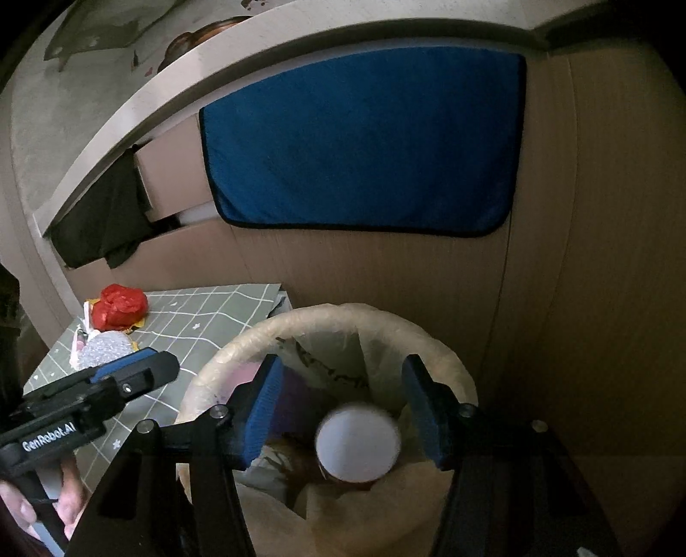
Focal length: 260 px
Prompt: What is the distance between the camera and the spot at (530, 157)?
Response: The camera is 7.8 inches from the spot at (530, 157).

Prompt: What's the distance to the spot at (411, 89) from the camera position?
Response: Looks like 7.7 inches.

Prompt: For this image, determine the depth of the spot at (300, 283).
Response: Somewhere near 14.5 inches.

Prompt: If I'm looking through this camera, how far away is the spot at (550, 241)?
Response: That's 8.9 inches.

Prompt: how far away is the spot at (503, 142) from the camera in this shot
Response: Somewhere near 7.9 inches.

